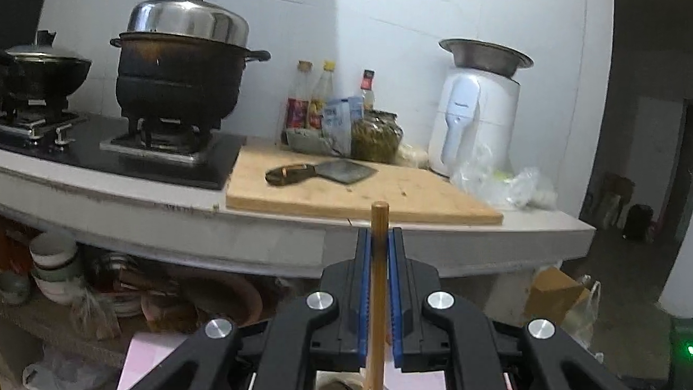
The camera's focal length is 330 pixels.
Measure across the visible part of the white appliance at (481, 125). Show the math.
Actual span ≈ 21.6 cm
Endpoints: (436, 117), (512, 131)
Span in the image = √((512 − 436)² + (131 − 117)²) = 77 px
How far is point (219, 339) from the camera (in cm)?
6.0
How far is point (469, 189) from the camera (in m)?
0.662
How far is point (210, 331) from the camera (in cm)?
6.2
